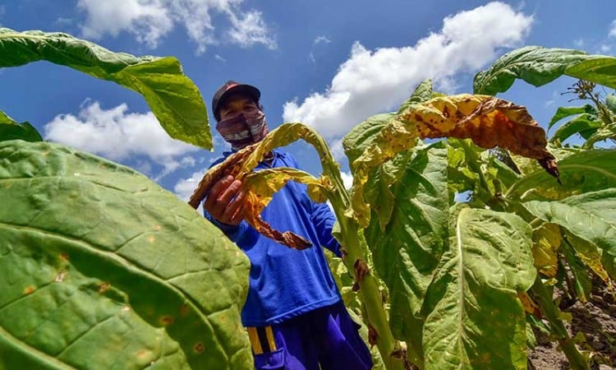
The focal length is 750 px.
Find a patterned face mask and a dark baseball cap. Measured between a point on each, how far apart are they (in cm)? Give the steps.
Patterned face mask: at (243, 128), depth ≈ 277.8 cm
Dark baseball cap: at (231, 90), depth ≈ 294.4 cm
Gap in the image plane ≈ 17.3 cm
Depth gap = 294.4 - 277.8 = 16.6 cm
Total distance = √(gap in the image plane² + depth gap²) = √(17.3² + 16.6²) = 24.0 cm
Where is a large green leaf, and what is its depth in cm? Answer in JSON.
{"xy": [411, 237], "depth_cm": 151.7}
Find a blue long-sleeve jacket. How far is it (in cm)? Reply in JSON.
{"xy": [283, 263], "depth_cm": 230.7}
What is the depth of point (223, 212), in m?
1.726
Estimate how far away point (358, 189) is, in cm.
152.5
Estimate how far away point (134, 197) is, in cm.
106.6
